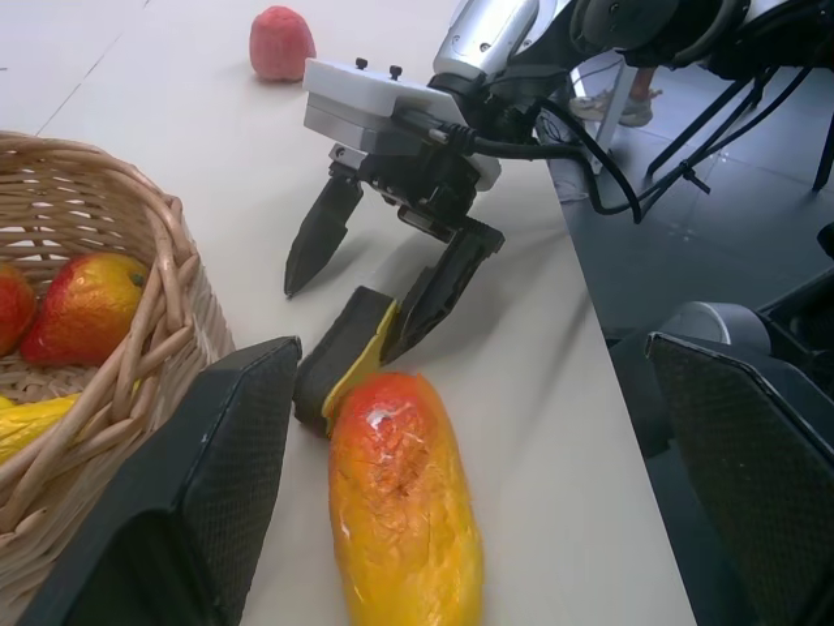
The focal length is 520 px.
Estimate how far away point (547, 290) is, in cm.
29.3
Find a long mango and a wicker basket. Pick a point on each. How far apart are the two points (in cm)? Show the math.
Long mango: pixel (407, 537), depth ≈ 17.4 cm
Wicker basket: pixel (71, 198), depth ≈ 24.3 cm
Difference in the image plane ≈ 20.9 cm
Depth difference = 24.3 - 17.4 = 6.9 cm
Distance = sqrt(difference in the image plane^2 + depth difference^2) = sqrt(20.9^2 + 6.9^2) = 22.0 cm
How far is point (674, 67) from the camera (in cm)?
27.9
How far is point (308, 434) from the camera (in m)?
0.230
